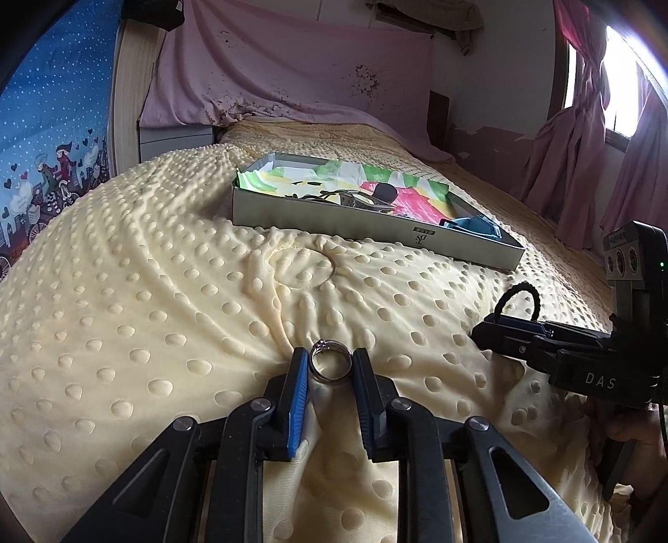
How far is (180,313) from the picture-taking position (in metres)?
0.13

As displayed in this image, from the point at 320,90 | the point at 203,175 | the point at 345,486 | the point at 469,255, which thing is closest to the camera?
the point at 345,486

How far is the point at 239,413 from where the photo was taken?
0.239 feet

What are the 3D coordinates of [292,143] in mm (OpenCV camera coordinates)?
(-127, -500, 762)

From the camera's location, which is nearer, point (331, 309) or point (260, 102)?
point (331, 309)

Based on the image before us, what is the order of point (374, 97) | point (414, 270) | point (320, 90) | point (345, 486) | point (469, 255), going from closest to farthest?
point (345, 486)
point (414, 270)
point (469, 255)
point (320, 90)
point (374, 97)

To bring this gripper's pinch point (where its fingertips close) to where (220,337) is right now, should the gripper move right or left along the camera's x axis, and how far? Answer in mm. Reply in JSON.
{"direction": "left", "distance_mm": 56}

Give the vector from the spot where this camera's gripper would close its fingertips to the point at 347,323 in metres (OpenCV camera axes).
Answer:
(0.010, -0.017, 0.008)

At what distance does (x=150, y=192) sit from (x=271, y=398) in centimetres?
30.1

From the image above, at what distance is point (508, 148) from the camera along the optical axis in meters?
1.00

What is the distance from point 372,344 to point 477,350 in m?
0.07

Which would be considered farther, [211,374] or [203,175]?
[203,175]

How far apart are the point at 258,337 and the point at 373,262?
0.10m

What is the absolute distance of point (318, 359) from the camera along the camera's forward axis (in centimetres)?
11.9

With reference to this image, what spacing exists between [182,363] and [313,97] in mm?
1539

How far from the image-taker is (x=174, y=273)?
6.00 inches

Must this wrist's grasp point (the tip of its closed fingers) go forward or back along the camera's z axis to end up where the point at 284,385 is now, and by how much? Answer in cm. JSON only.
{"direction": "back", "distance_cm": 4.0}

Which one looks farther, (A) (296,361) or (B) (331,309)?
(B) (331,309)

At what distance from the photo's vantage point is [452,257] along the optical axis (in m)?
0.26

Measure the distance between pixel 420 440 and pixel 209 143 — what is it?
1380 mm

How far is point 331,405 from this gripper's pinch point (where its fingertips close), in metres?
0.03

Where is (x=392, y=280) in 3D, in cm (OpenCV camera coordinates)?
(4.3, -0.8, 17.4)

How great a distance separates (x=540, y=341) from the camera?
11.2 centimetres

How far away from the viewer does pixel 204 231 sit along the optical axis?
0.660 feet

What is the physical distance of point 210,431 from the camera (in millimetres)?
68

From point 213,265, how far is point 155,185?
222 mm

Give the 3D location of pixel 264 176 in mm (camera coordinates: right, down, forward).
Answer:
(-97, -170, 346)
